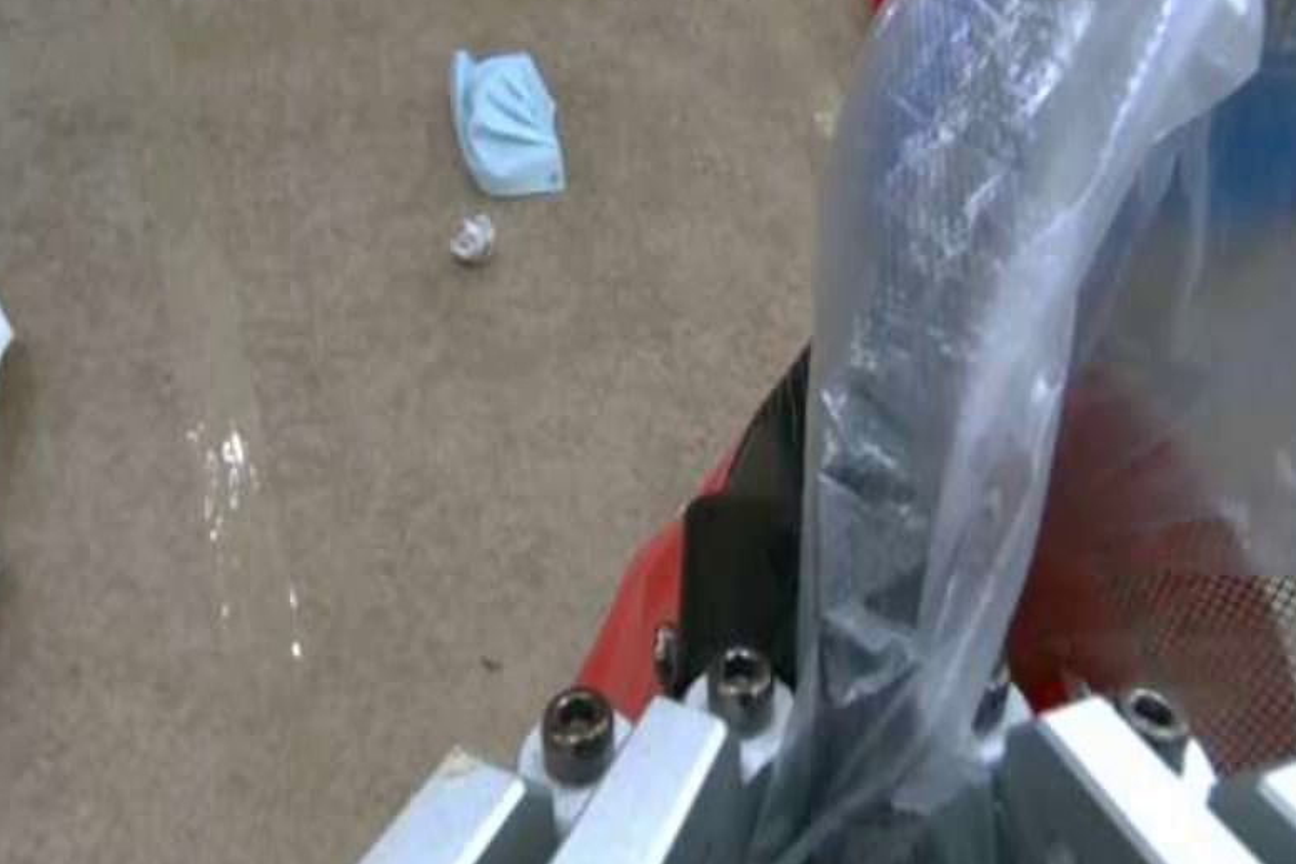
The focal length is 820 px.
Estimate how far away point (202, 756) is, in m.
0.433
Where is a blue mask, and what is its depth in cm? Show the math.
Location: (504, 125)
Endpoints: (454, 130), (556, 115)
Size in pixels = √((556 - 454)² + (130 - 115)²) = 103 px
Actual size ≈ 8.2 cm
Depth = focal length × actual size / size in pixels = 820 × 8.2 / 103 = 65.3 cm
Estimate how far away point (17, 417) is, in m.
0.488
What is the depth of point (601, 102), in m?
0.721
